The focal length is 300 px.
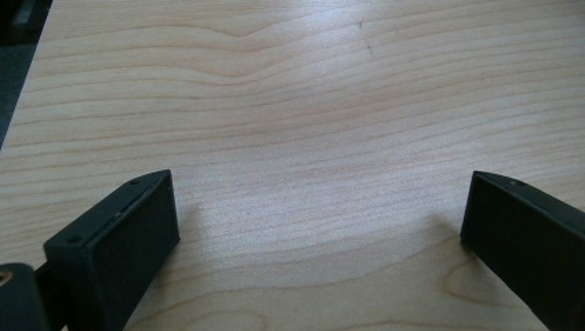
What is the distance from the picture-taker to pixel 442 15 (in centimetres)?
15.6

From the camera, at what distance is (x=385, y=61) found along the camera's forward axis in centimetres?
14.1

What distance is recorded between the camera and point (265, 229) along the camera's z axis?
10.6 centimetres

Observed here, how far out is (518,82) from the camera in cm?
13.5

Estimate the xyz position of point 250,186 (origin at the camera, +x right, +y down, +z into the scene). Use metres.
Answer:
(-0.016, 0.008, 0.113)

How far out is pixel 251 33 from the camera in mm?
149

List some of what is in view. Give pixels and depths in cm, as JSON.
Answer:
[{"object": "table", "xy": [297, 124], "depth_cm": 12.5}]

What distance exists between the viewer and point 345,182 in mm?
114

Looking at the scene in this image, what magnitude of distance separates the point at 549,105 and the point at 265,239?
13.5 cm

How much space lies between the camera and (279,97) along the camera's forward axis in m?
0.131

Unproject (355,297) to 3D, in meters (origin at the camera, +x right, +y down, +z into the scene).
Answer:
(0.020, 0.042, 0.096)

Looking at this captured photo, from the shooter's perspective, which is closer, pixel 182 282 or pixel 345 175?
pixel 182 282

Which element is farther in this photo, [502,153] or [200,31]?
[200,31]

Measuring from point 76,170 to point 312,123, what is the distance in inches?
3.71

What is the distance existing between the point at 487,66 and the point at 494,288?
0.341ft

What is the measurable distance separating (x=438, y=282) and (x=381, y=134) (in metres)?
0.060

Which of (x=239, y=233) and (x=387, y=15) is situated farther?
(x=387, y=15)

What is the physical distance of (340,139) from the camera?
4.79 inches
